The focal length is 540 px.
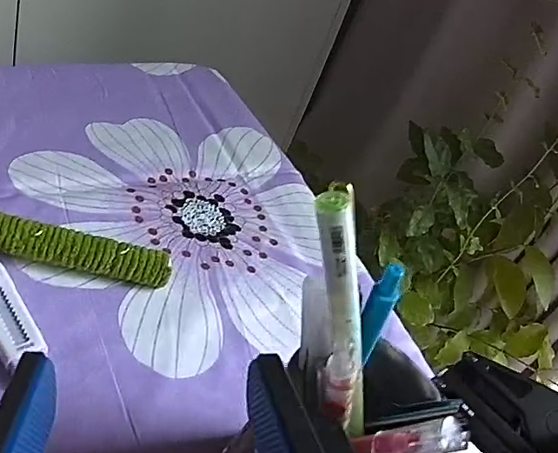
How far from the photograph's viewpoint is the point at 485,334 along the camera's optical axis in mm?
688

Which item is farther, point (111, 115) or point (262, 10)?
point (262, 10)

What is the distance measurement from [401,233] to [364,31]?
47.5 cm

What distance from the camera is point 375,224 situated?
618mm

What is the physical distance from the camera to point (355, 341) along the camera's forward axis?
0.548 ft

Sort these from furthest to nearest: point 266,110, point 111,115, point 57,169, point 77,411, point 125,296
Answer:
1. point 266,110
2. point 111,115
3. point 57,169
4. point 125,296
5. point 77,411

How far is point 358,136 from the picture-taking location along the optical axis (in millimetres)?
984

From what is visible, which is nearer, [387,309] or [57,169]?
[387,309]

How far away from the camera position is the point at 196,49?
0.780 m

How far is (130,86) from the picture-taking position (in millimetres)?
465

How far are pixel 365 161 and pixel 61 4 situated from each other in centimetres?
59.6

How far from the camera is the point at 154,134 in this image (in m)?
0.427

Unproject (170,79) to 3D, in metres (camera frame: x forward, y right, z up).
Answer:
(0.497, -0.101, 0.143)

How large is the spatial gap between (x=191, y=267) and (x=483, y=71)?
0.613m

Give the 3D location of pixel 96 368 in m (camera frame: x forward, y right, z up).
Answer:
(0.265, -0.095, -0.076)

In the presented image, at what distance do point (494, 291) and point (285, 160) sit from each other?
40.8cm

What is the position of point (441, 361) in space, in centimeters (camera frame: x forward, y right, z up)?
(66.2, 21.8, -17.1)

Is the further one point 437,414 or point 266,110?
point 266,110

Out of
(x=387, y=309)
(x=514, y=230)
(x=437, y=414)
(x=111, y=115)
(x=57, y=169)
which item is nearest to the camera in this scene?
(x=387, y=309)

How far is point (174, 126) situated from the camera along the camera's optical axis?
1.460ft

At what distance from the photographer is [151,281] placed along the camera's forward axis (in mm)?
308

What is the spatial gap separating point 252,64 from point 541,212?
51.1 centimetres

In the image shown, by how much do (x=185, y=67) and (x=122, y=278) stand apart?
293mm
